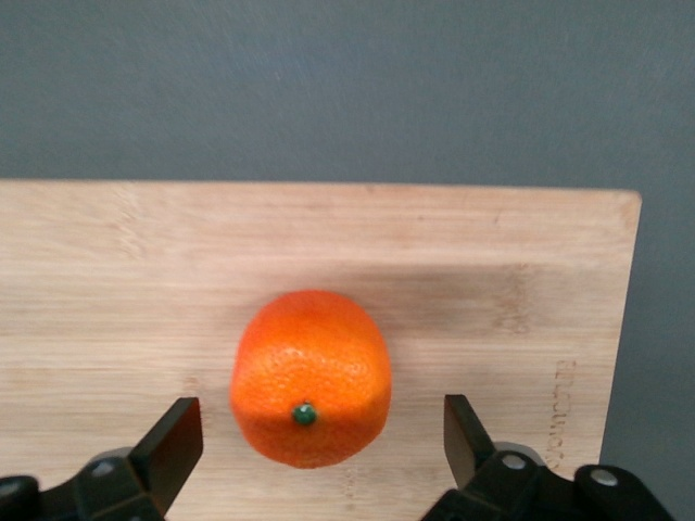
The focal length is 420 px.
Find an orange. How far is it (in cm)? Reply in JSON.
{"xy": [310, 390], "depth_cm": 14.9}
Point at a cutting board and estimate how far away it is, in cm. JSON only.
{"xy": [134, 282], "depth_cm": 20.1}
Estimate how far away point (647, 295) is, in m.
0.218
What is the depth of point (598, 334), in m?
0.210
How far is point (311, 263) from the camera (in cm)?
20.0
